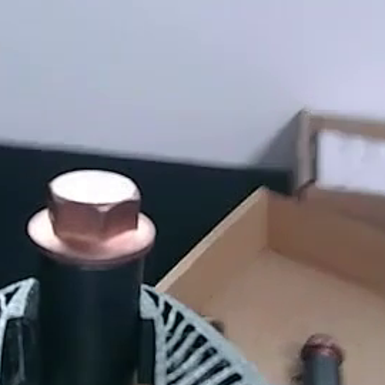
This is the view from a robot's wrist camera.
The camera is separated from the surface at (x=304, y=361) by 328 millimetres.
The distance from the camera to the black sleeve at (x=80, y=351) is 118 millimetres.
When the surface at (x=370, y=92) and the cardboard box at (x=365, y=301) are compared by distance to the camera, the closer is the cardboard box at (x=365, y=301).
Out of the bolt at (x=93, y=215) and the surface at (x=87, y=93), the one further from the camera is the surface at (x=87, y=93).
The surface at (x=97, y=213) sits 110 millimetres from the camera.
